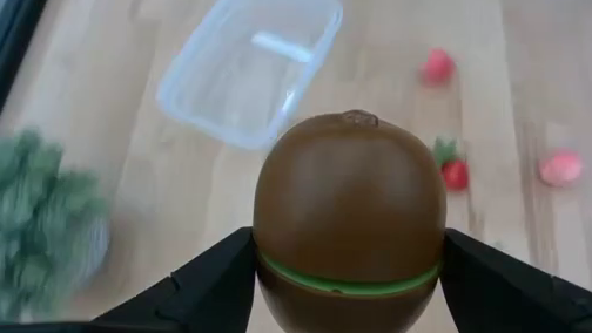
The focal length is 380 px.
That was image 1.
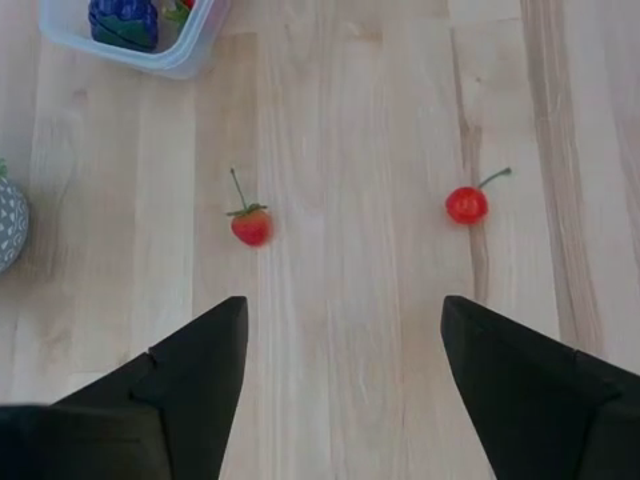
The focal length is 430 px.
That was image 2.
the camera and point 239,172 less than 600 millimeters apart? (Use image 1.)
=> Yes
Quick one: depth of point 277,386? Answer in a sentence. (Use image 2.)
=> The camera sees point 277,386 at a depth of 280 millimeters.
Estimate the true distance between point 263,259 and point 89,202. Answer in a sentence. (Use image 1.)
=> Point 263,259 and point 89,202 are 241 millimeters apart.
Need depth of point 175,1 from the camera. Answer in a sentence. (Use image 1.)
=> The camera is separated from point 175,1 by 464 millimeters.
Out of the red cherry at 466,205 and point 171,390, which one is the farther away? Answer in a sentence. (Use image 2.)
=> Of the red cherry at 466,205 and point 171,390, the camera is farther from the red cherry at 466,205.
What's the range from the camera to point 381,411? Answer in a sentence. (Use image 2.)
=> Point 381,411 is at a depth of 268 millimeters.
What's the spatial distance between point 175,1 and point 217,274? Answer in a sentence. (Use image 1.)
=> The real-world distance between point 175,1 and point 217,274 is approximately 461 millimeters.
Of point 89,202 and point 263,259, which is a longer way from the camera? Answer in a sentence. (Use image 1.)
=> Between point 263,259 and point 89,202, the one that lies farther from the camera is point 89,202.
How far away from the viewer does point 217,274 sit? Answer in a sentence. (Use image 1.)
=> The camera is separated from point 217,274 by 76 millimeters.
